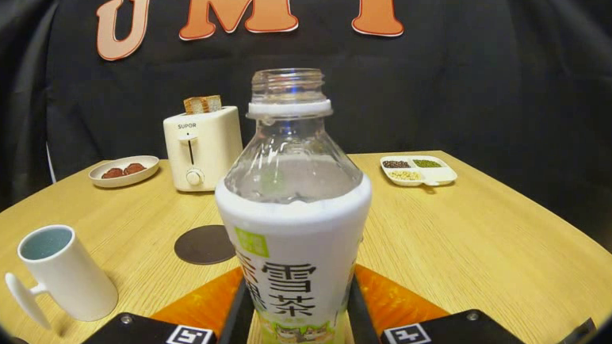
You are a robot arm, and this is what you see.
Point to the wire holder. This photo doesn't show any wire holder.
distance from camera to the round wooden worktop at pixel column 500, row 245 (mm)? About 259 mm.
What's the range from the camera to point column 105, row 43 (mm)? About 572 mm.
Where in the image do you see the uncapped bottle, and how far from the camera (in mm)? column 294, row 221, 79 mm
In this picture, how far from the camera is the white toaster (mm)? The white toaster sits about 428 mm away.
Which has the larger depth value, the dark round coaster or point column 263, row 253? The dark round coaster is more distant.
